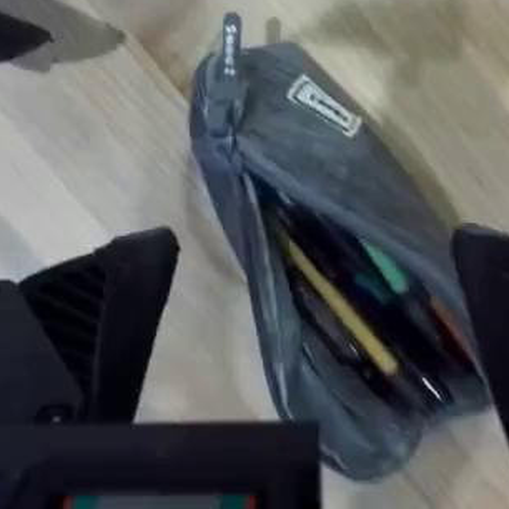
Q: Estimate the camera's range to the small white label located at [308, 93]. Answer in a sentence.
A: The depth is 29.1cm.
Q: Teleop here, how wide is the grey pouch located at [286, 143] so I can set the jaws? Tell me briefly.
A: Just about 8.8cm.
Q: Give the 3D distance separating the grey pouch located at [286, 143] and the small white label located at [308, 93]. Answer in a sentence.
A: I get 4.4cm.
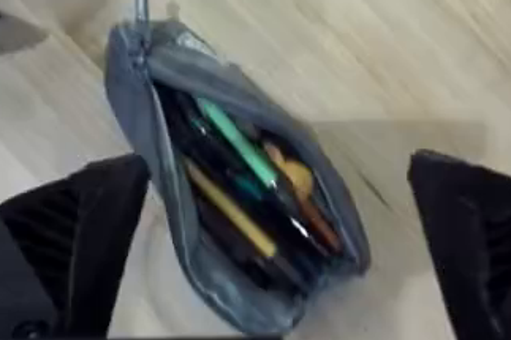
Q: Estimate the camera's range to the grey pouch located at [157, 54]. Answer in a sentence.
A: The depth is 34.9cm.
